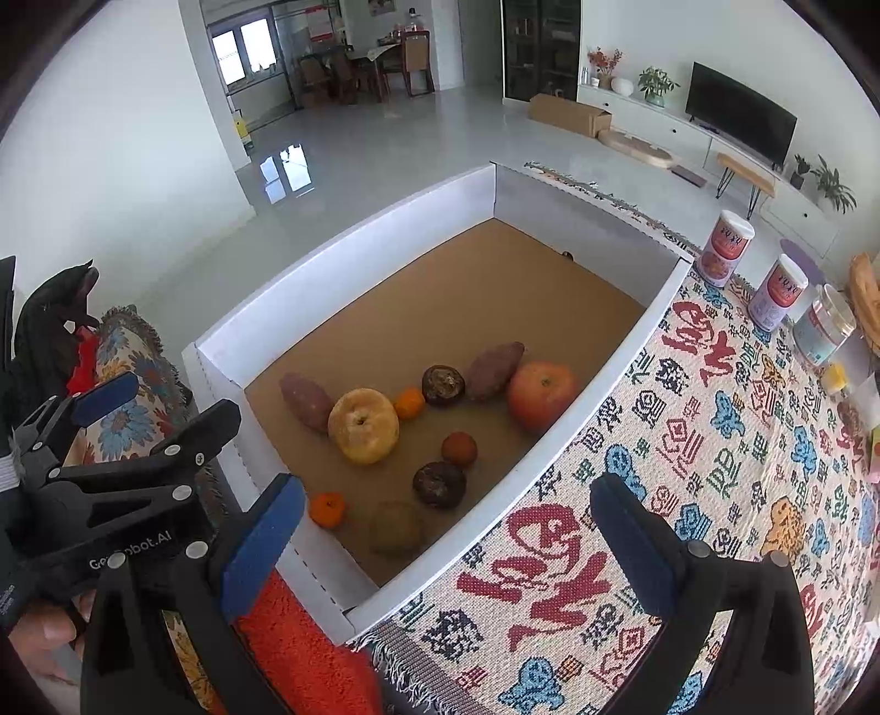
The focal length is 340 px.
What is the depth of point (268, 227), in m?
1.54
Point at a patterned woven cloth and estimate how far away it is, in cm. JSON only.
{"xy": [716, 428], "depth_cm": 29.3}
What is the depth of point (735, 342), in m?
0.35
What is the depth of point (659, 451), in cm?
29.0
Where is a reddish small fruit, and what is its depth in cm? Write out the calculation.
Position in the image: (542, 390)
Edge pixels: (513, 417), (565, 365)
Size in the image = √((565 − 513)² + (417 − 365)²) = 74 px
True size ≈ 6.5 cm
Distance = focal length × true size ÷ size in the image = 340 × 6.5 ÷ 74 = 29.9 cm
